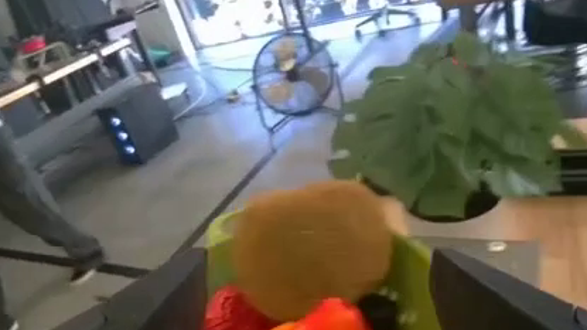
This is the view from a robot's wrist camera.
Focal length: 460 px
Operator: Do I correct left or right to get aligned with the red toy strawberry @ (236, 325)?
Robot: The answer is left.
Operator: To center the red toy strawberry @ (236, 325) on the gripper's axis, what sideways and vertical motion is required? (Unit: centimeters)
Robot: Shift 3.0 centimeters left and 5.8 centimeters down.
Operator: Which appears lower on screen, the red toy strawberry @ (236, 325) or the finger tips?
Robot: The red toy strawberry @ (236, 325) is lower in the picture.
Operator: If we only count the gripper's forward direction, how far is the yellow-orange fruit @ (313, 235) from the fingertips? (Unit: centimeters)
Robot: Around 6.7 centimeters forward.
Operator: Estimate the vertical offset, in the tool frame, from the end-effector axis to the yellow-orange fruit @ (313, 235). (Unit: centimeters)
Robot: It's 2.4 centimeters down in the gripper's frame.
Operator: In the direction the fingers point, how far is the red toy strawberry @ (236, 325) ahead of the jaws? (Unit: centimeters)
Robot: Estimated 5.6 centimeters.
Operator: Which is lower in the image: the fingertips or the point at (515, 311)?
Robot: The point at (515, 311) is lower in the image.
